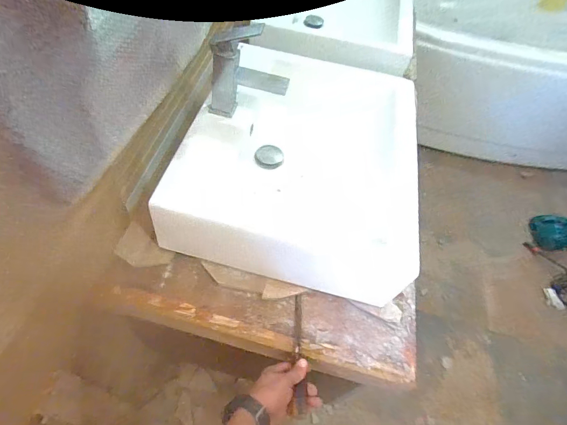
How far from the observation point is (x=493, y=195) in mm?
1873

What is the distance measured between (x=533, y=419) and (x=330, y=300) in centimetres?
124.0

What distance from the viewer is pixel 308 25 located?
1271 mm

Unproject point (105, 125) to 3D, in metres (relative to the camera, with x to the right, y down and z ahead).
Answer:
(-0.241, -0.117, 0.451)

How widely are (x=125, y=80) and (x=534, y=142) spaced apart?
7.024 feet

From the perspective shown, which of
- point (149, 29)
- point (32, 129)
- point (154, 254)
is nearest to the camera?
point (32, 129)

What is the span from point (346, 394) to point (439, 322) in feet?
1.694

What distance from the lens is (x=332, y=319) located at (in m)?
0.687

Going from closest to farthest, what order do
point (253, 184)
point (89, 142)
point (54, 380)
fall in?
point (89, 142)
point (54, 380)
point (253, 184)

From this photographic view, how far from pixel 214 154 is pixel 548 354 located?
1.651m

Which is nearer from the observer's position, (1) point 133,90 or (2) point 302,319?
(1) point 133,90

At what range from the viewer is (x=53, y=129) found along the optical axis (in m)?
0.357

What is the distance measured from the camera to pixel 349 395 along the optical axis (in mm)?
1311

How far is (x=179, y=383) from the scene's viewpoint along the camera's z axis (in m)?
1.232

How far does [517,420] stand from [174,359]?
1.289 metres

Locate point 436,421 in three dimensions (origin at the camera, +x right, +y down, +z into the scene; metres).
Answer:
(0.553, 0.765, 1.343)

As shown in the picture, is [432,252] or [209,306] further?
[432,252]

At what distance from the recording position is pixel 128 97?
49.0 centimetres

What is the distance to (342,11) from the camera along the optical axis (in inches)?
48.06

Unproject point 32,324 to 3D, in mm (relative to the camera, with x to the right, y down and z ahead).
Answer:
(-369, 165, 478)

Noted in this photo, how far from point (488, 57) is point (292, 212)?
1709 millimetres

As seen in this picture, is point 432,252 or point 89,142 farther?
point 432,252

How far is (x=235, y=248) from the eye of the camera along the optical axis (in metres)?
0.694
